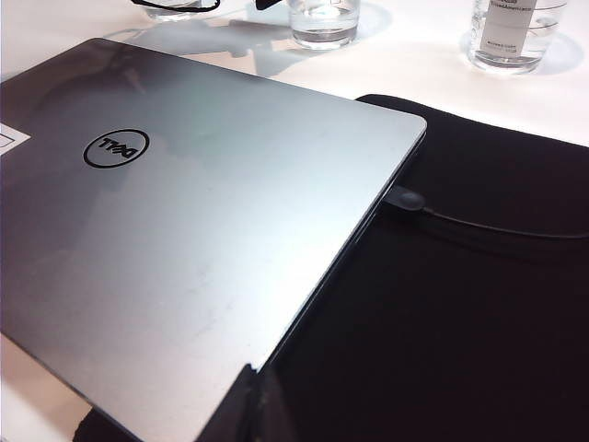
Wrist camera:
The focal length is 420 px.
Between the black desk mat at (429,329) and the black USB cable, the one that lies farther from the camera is the black USB cable.
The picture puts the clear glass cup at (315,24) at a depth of 37.5 centimetres.
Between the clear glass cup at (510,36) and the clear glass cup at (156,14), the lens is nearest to the clear glass cup at (510,36).
